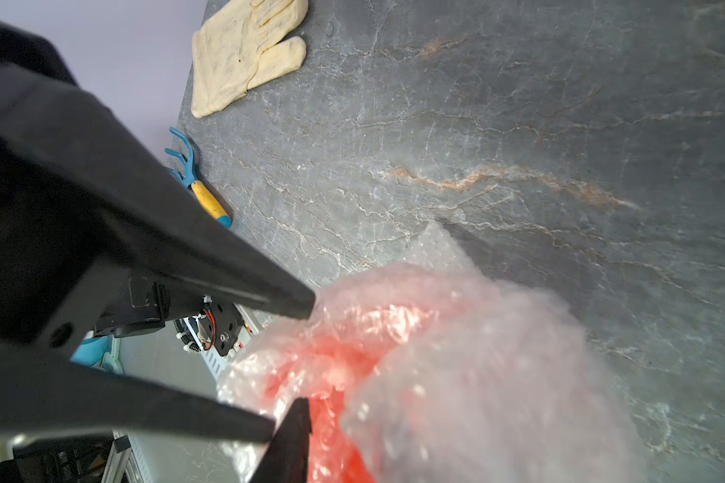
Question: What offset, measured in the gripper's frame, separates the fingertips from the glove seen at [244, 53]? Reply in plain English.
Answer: 13.1 centimetres left, 13.5 centimetres up and 38.7 centimetres forward in the gripper frame.

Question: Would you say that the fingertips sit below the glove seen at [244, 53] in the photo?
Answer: Yes.

